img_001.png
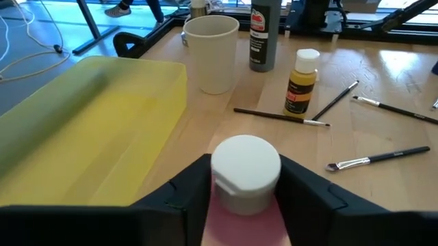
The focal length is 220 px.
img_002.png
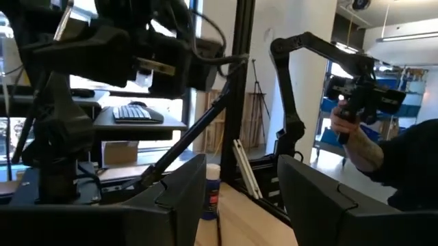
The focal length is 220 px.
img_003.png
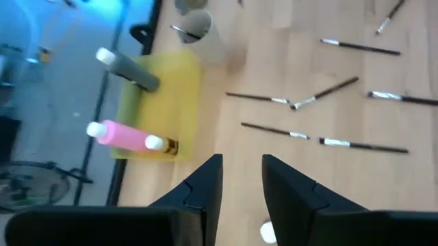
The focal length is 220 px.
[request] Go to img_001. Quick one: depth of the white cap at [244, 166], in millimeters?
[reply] 87 mm
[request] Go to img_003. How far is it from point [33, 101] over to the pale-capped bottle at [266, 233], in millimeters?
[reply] 2890 mm
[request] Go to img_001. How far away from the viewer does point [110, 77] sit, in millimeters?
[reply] 383 mm
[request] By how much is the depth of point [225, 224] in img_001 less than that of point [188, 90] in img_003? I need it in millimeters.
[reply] 417 mm
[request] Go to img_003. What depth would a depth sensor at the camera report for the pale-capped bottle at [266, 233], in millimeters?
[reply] 316 mm
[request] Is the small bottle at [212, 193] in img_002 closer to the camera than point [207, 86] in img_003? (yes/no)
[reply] yes
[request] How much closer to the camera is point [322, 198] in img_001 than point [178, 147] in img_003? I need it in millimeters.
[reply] 429 mm
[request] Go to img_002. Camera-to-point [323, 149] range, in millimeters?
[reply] 3504 mm
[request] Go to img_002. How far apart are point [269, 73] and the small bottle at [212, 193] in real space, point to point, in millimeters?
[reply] 3260 mm
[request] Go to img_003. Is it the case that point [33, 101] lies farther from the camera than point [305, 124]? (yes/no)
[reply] yes
